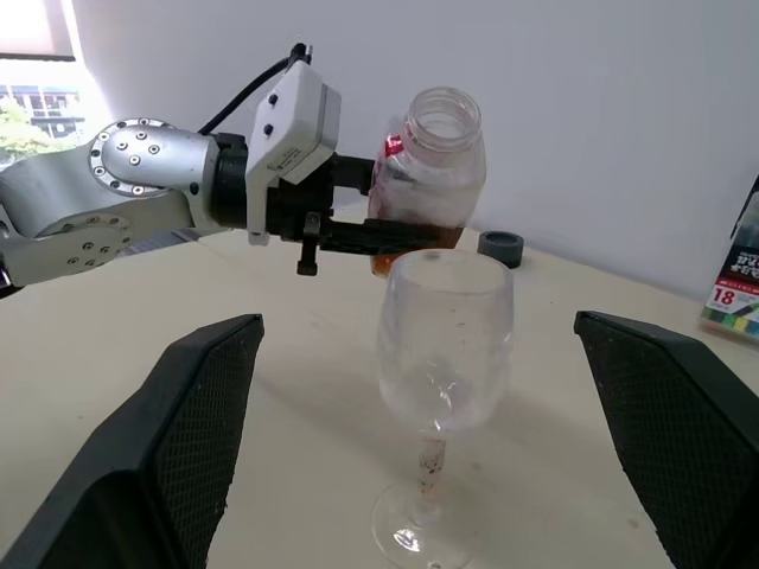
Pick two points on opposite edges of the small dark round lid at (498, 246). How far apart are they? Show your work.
Real size ≈ 6.0 cm
Opposite edges: (479, 242), (522, 253)
Size in the image = √((522 − 479)² + (253 − 242)²) = 44 px
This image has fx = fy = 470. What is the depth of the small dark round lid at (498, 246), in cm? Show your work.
Distance = focal length × real size ÷ size in the image = 470 × 6.0 ÷ 44 = 64.1 cm
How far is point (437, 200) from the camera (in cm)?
25.3
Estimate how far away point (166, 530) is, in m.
0.06
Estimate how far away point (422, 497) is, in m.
0.30
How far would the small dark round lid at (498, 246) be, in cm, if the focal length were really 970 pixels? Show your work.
Distance = focal length × real size ÷ size in the image = 970 × 6.0 ÷ 44 = 132.3 cm
